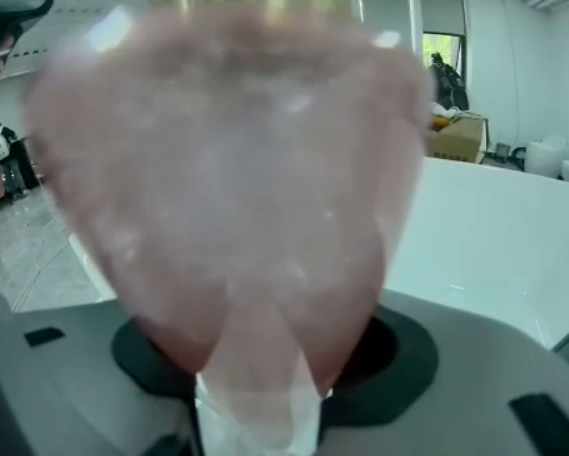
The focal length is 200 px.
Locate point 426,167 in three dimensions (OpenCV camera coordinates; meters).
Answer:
(0.459, -0.175, 0.543)

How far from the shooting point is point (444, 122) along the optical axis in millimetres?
1430

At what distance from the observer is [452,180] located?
0.507 metres

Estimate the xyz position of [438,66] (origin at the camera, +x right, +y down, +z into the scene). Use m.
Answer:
(2.138, -2.035, 1.727)

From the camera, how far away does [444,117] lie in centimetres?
142.2

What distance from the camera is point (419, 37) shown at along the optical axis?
163.0 cm

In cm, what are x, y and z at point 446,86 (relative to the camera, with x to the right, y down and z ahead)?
(210.8, -167.0, 170.8)

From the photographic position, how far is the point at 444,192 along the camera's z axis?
20.09 inches

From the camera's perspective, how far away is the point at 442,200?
51.2 cm

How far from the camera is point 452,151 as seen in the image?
150.1 cm

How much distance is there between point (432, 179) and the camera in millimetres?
529

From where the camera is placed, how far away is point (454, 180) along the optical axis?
19.92 inches
